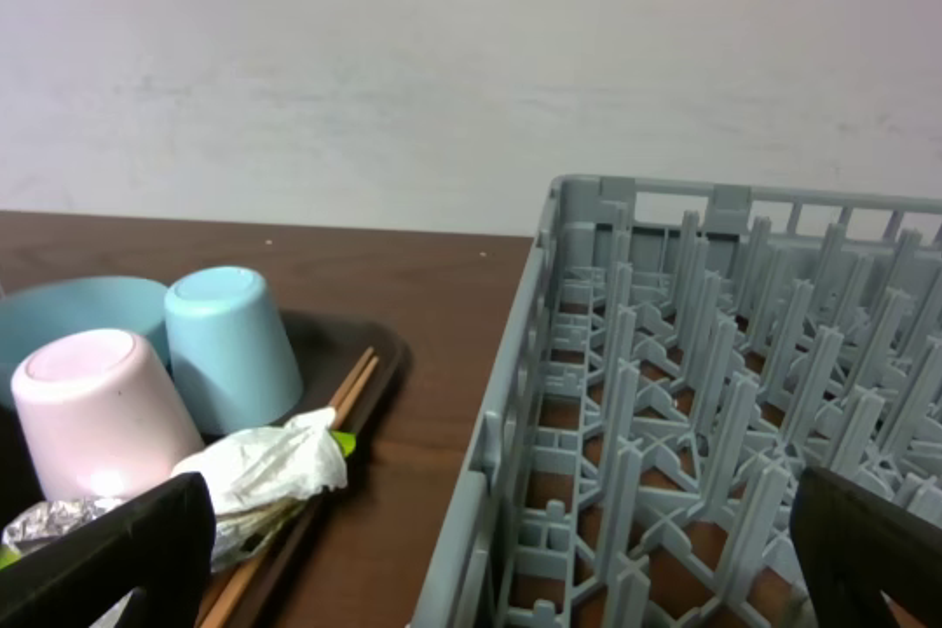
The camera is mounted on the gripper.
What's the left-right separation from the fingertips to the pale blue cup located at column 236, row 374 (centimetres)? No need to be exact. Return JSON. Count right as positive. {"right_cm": -16}
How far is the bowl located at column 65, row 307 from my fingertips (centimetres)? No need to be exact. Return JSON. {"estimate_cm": 42}
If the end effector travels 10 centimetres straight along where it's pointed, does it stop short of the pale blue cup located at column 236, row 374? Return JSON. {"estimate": true}
